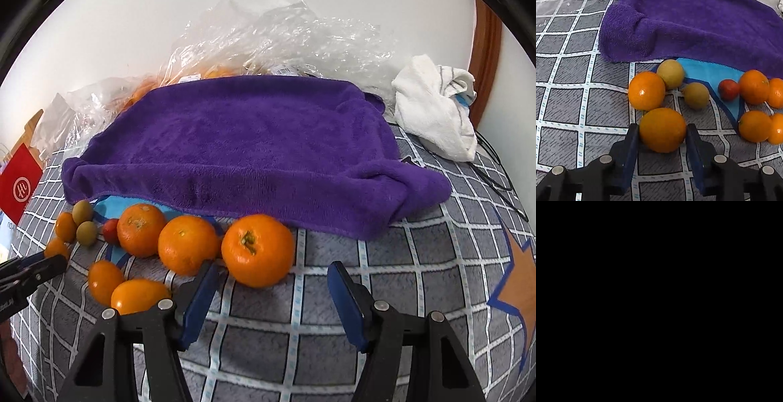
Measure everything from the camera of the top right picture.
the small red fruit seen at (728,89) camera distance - 15cm.
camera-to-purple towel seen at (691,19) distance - 22cm.
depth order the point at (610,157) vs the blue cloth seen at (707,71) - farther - The blue cloth seen at (707,71).
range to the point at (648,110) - 13cm.
